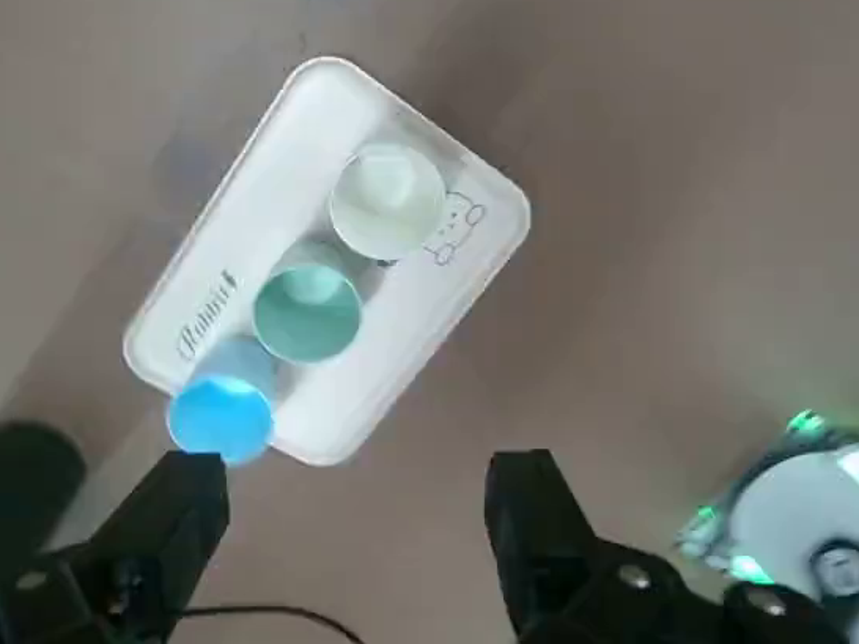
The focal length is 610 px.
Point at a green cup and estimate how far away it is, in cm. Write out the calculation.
Pixel: (307, 306)
Endpoints: (280, 259), (329, 357)
Span in pixels = sqrt((329 - 280)^2 + (357 - 259)^2) = 110 px
Actual span ≈ 8.1 cm
Distance = focal length * actual span / span in pixels = 610 * 8.1 / 110 = 44.9 cm
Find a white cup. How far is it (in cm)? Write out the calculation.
Pixel: (387, 199)
Endpoints: (362, 254), (414, 150)
Span in pixels = sqrt((414 - 362)^2 + (254 - 150)^2) = 116 px
Actual span ≈ 8.6 cm
Distance = focal length * actual span / span in pixels = 610 * 8.6 / 116 = 45.2 cm
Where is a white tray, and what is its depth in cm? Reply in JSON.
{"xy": [331, 107], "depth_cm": 45.0}
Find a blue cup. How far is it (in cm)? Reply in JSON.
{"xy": [224, 408], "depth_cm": 46.4}
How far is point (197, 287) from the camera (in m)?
0.490
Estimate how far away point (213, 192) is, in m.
0.466
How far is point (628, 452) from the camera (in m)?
0.594
